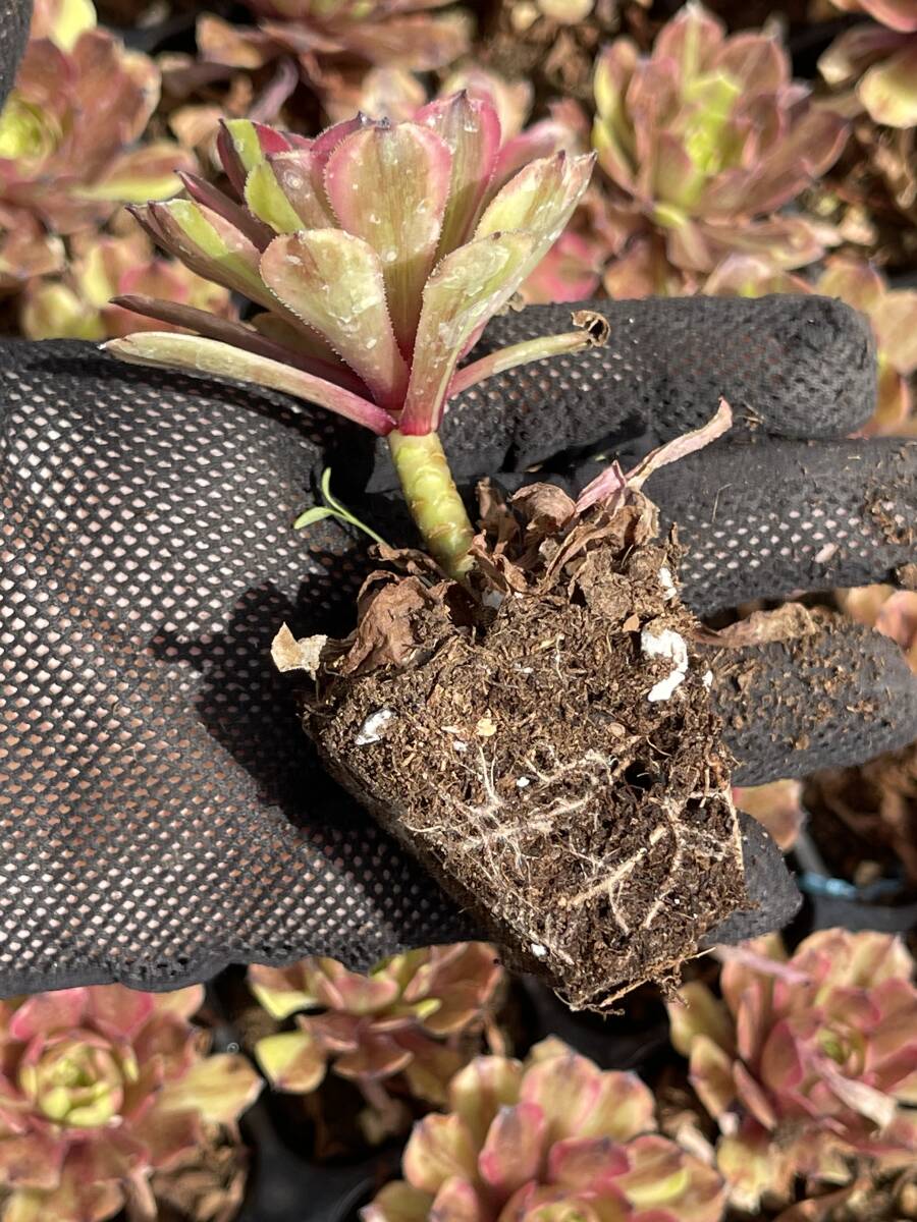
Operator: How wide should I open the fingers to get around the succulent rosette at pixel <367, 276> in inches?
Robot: Approximately 2.5 inches.
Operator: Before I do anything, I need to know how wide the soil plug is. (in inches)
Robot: Approximately 2.1 inches.
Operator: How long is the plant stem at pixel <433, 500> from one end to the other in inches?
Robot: Approximately 0.9 inches.
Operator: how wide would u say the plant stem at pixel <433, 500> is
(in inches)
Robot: Approximately 0.3 inches.
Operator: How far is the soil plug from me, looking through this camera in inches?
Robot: Approximately 8.2 inches.
